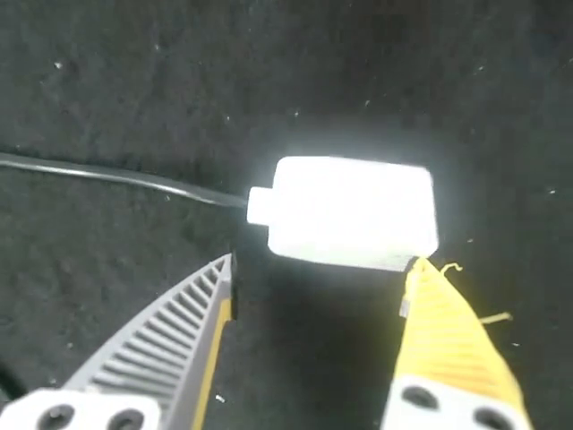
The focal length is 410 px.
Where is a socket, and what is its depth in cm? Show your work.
Position in the image: (349, 210)
Edges: (338, 264), (350, 158)
Span in the image = sqrt((350 - 338)**2 + (264 - 158)**2) = 107 px
True span ~ 3.5 cm
Depth = focal length * true span / span in the image = 410 * 3.5 / 107 = 13.4 cm
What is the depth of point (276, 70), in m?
0.159
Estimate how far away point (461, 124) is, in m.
0.159
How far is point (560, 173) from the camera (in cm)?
15.8
